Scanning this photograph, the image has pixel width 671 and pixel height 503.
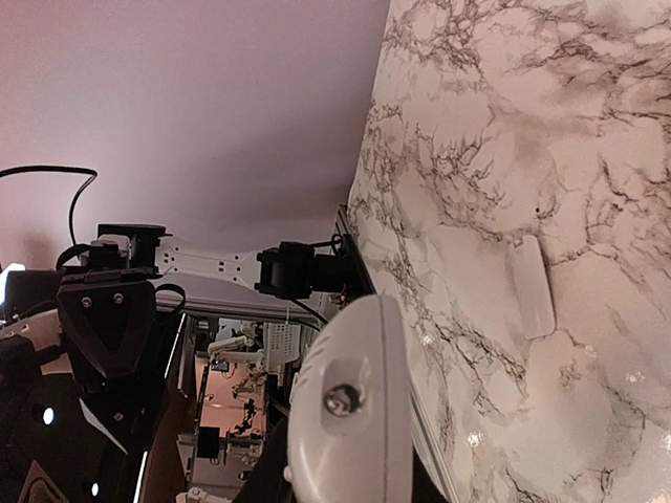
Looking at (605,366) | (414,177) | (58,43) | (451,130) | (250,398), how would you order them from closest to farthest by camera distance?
(605,366) → (451,130) → (414,177) → (58,43) → (250,398)

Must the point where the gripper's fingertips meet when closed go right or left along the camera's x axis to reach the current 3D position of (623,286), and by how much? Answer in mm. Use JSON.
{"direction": "right", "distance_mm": 136}

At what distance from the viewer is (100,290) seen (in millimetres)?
189

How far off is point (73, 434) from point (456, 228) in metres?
4.082

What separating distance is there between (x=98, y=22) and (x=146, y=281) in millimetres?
665

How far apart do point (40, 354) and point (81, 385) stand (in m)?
0.036

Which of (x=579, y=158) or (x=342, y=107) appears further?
(x=342, y=107)

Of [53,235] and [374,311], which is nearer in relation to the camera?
[374,311]

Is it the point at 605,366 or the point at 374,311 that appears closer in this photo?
the point at 374,311

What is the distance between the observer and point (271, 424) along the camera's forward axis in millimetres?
3310

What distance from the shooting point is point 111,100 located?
0.603m

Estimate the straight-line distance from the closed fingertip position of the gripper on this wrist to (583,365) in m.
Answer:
0.139

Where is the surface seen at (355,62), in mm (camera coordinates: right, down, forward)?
(55, -356, 628)

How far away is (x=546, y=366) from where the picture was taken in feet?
0.564

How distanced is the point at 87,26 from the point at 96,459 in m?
4.143

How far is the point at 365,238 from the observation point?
56.8cm

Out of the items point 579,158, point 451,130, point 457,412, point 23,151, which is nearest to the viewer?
point 579,158

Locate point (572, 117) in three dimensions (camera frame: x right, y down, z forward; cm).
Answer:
(14.1, -7.5, 16.5)

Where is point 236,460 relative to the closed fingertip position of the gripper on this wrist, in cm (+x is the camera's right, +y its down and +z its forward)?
(-83.1, 188.2, 275.2)

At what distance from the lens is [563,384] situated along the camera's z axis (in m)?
0.157

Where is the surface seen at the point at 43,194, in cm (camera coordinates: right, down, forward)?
(-67.3, -12.9, 66.9)

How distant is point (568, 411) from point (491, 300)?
0.333 feet

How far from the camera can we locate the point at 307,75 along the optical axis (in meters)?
0.634

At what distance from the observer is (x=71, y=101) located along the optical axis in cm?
58.7

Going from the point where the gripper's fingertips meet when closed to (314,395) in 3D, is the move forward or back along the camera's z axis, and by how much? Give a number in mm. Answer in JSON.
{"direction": "back", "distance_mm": 42}

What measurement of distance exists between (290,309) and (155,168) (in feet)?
1.495

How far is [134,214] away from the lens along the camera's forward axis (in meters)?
0.721
